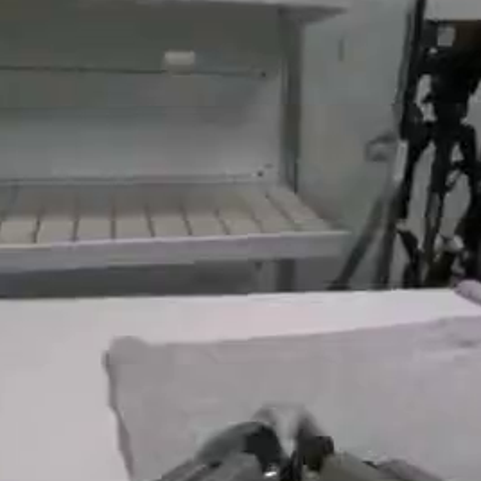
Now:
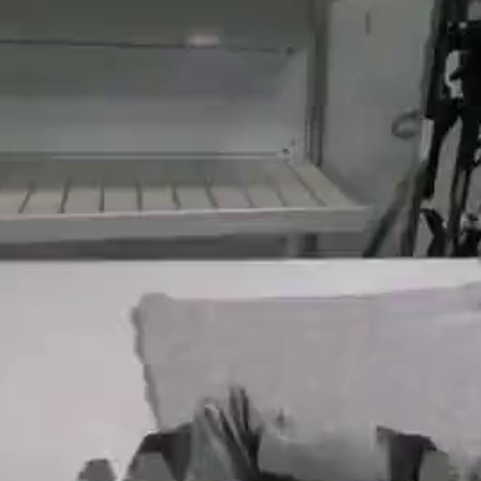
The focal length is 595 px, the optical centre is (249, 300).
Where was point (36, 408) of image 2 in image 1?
[3, 468]
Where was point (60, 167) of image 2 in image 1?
[32, 194]
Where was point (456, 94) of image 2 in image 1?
[429, 117]
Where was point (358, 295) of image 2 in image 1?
[334, 332]
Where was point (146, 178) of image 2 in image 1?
[120, 204]
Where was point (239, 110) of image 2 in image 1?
[213, 134]
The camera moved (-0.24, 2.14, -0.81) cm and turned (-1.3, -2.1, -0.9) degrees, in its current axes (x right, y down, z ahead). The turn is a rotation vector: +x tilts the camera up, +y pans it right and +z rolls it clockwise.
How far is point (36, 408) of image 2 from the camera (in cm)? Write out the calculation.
Same point in image 1: (3, 468)
Lens distortion: small
Without the rotation = (3, 468) rotated by (1.3, 2.1, 0.9) degrees = (27, 448)
Shift in y = 448 - 408 = 40 px
Pixels from centre = 448 - 300 = 148 px
Depth = (focal length × move down - pixels from centre × move ahead) / shift = (595 × 2.14 - 148 × (-0.81)) / 40 = (1273.3 - (-119.88)) / 40 = 1393.18 / 40 = 34.8 cm
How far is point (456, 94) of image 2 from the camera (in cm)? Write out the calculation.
Same point in image 1: (429, 117)
Lens distortion: small
Without the rotation = (429, 117) rotated by (1.3, 2.1, 0.9) degrees = (458, 103)
Shift in y = 103 - 94 = 9 px, too small to triangulate
Estimated depth ≈ 109.3 cm
